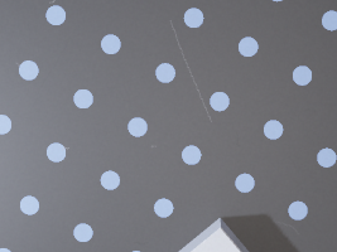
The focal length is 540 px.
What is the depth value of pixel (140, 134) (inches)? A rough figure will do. 9 inches
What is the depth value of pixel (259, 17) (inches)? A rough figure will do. 8 inches
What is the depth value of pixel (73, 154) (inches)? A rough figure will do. 9 inches
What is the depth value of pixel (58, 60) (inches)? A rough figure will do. 9 inches
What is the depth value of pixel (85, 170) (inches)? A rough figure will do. 9 inches
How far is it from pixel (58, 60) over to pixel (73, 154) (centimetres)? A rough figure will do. 4 centimetres
